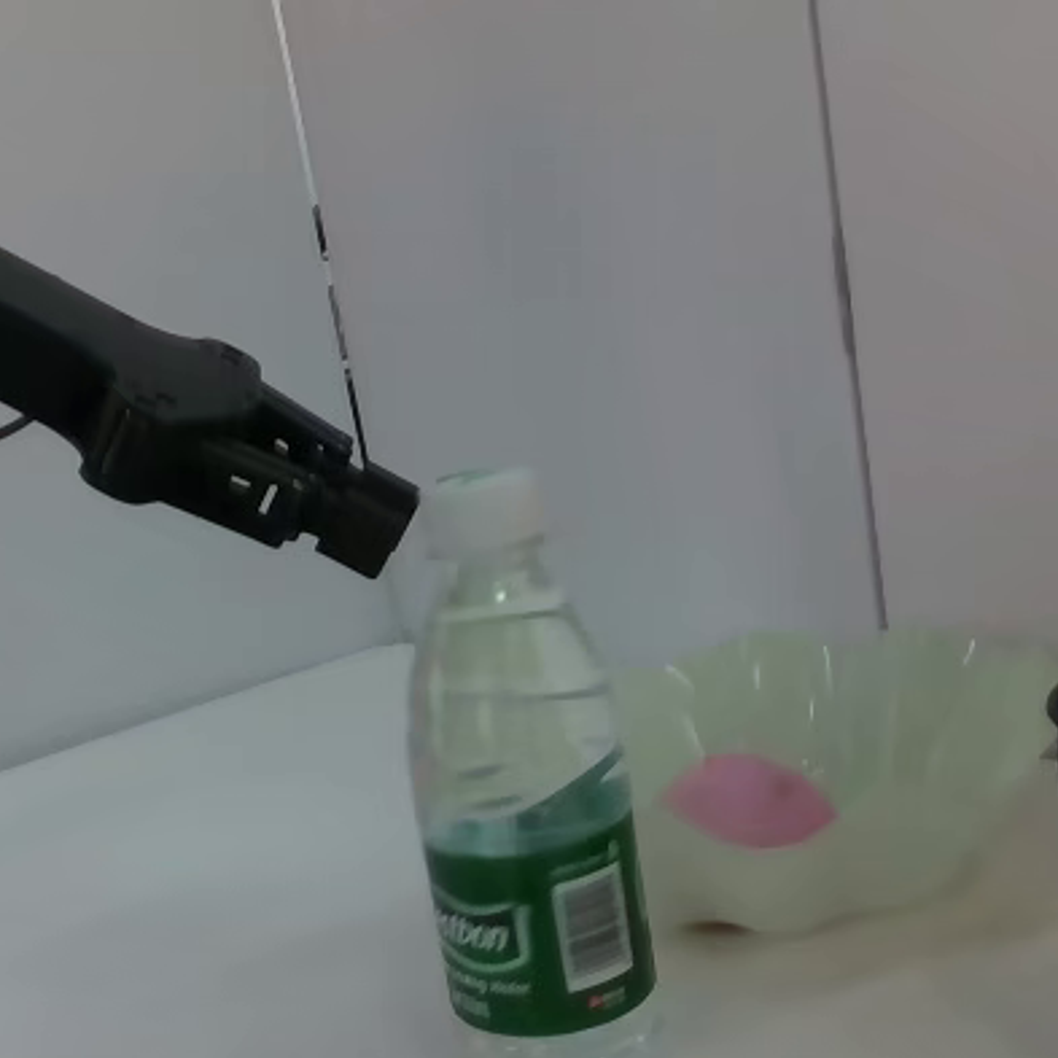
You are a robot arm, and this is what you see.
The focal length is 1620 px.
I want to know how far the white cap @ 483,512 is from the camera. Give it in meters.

0.419 m.

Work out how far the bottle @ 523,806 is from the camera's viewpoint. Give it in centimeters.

42.6 cm.

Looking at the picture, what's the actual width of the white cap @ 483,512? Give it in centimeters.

2.1 cm.

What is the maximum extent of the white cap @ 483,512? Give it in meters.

0.031 m.

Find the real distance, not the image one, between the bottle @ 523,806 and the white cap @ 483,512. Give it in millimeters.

77 mm.

